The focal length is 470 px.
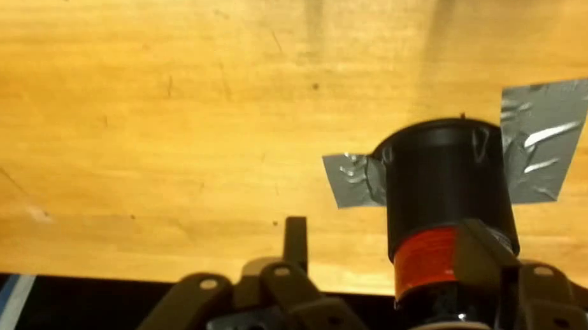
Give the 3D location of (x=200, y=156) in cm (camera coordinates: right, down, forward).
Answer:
(-7.0, -0.6, 35.3)

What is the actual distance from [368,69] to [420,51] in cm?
3.0

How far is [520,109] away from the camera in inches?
11.08

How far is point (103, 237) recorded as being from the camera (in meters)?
0.483

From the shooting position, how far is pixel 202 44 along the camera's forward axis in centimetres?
26.5

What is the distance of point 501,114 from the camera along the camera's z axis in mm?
286

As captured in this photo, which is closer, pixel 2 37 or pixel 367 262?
pixel 2 37

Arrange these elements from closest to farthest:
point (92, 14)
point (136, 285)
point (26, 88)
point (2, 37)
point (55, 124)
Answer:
point (92, 14), point (2, 37), point (26, 88), point (55, 124), point (136, 285)

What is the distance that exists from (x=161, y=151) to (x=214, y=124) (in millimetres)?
57

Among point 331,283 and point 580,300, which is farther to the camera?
point 331,283

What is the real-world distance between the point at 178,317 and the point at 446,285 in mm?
186

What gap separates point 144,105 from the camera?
0.312 m

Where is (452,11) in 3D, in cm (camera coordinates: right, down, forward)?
(7.8, -7.6, 23.2)

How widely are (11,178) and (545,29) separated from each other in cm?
41.9

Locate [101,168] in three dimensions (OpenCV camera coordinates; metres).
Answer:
(-0.157, 0.003, 0.382)

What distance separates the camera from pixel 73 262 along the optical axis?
54.2 centimetres

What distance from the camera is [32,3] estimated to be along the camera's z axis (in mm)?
254

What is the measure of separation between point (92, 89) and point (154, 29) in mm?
75

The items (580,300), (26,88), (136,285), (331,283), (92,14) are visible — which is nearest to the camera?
(580,300)

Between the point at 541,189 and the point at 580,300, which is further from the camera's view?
the point at 541,189

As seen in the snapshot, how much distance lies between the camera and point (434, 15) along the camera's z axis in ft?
0.772

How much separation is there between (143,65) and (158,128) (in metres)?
0.059

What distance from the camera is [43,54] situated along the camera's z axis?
0.284m
